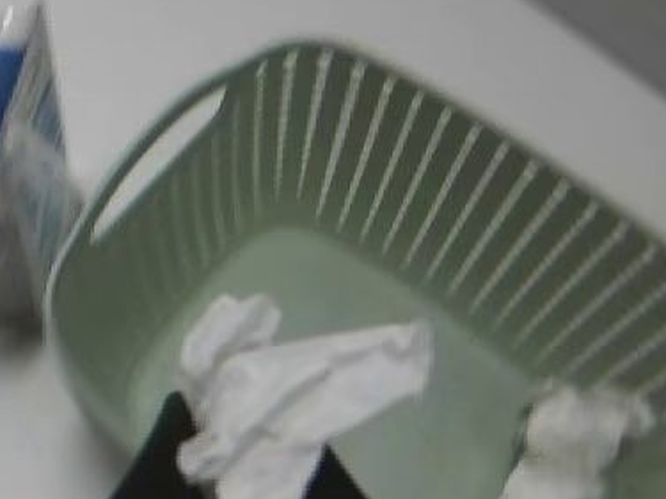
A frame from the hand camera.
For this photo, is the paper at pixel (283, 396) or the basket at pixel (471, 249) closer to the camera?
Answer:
The paper.
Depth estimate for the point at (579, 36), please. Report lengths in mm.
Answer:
444 mm.
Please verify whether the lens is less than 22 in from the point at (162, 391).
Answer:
Yes.
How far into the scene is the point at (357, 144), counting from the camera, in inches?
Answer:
12.8 in.
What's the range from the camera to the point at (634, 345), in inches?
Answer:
12.4 in.
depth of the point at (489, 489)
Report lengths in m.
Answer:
0.324 m.
